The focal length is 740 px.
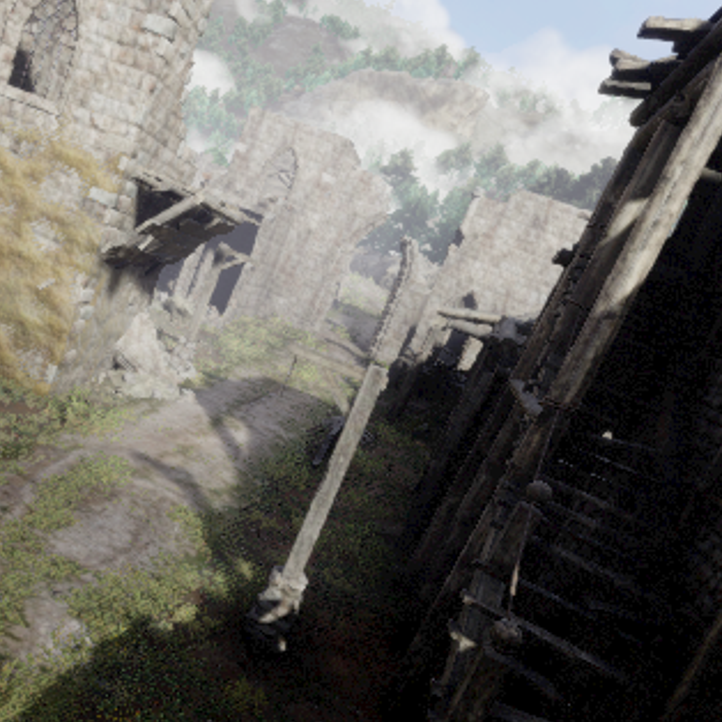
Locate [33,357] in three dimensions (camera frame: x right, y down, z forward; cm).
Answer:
(-850, -10, 1790)

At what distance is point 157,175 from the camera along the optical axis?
18.1 metres

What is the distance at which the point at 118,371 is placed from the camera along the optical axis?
73.0 feet

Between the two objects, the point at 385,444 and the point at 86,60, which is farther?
the point at 385,444

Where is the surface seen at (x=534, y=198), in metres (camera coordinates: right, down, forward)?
(8.56, -8.31, 40.76)

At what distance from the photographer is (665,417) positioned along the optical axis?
12.6m

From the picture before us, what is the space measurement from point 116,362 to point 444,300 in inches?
888

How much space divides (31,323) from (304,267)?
24.8 metres

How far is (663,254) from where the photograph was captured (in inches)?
669

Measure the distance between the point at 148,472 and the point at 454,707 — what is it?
33.6 ft

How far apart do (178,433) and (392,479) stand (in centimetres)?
700

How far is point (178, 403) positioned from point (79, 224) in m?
6.31

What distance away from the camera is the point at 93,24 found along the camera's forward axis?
17.3 meters

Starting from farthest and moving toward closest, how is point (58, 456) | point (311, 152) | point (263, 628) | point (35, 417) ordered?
point (311, 152)
point (35, 417)
point (58, 456)
point (263, 628)

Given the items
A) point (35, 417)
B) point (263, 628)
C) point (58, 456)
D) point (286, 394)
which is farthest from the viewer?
point (286, 394)

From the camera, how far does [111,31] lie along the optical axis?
17259 millimetres

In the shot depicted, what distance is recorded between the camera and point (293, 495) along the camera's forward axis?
18.8 meters

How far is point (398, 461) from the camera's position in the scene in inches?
1011

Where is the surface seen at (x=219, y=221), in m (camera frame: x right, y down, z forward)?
(-4.09, -3.93, 20.65)

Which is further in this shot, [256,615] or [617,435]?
[617,435]

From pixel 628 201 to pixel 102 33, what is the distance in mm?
12550

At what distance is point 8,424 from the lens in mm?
15261

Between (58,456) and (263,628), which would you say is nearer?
(263,628)
